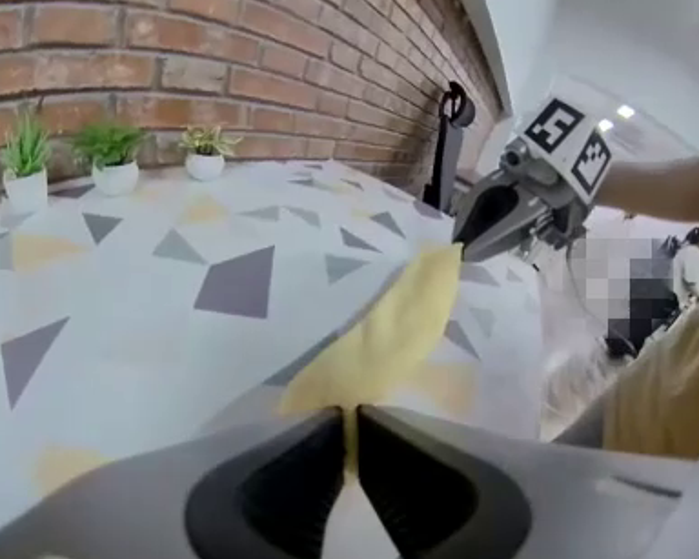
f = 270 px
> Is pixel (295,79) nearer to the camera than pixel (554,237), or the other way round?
pixel (554,237)
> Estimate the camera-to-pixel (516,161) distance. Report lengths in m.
0.259
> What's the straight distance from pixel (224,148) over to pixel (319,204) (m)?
0.178
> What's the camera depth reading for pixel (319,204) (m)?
0.446
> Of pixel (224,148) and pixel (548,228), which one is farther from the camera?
pixel (224,148)
